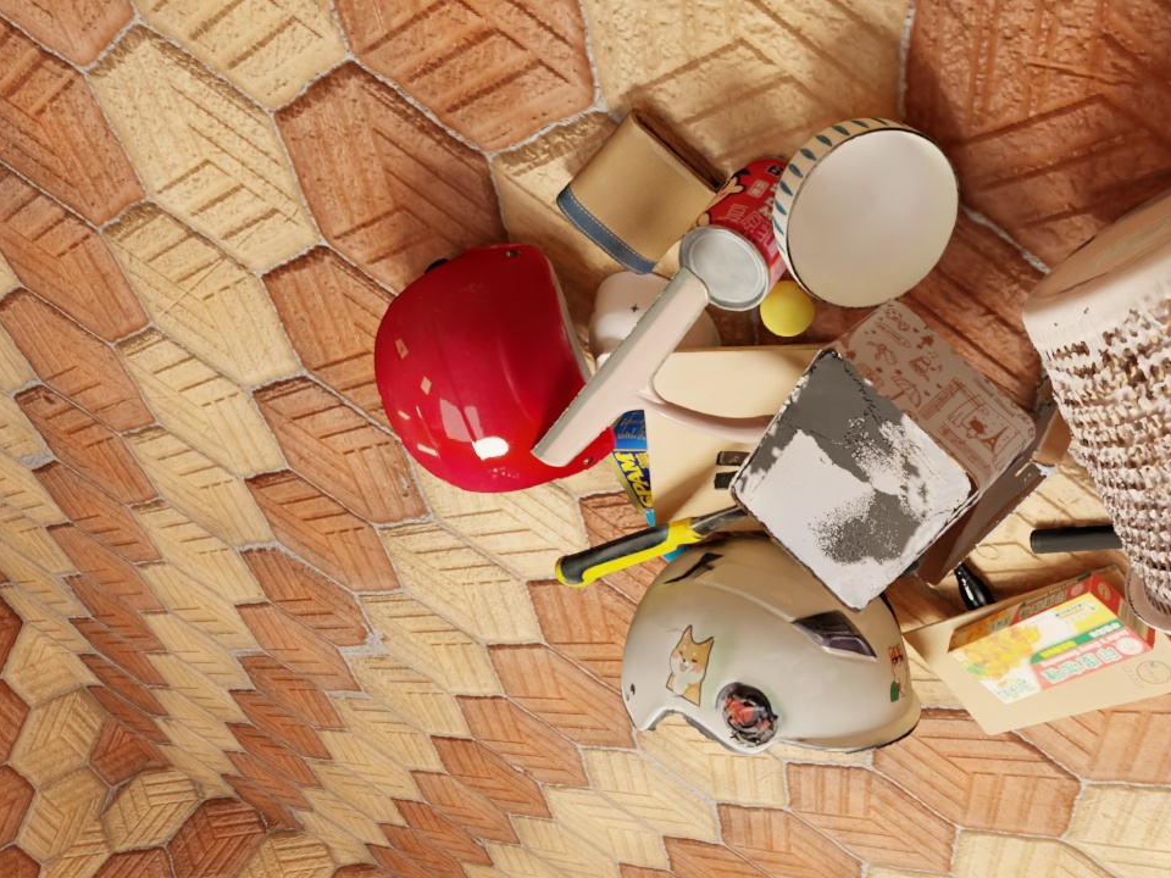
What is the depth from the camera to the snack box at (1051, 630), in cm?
92.5
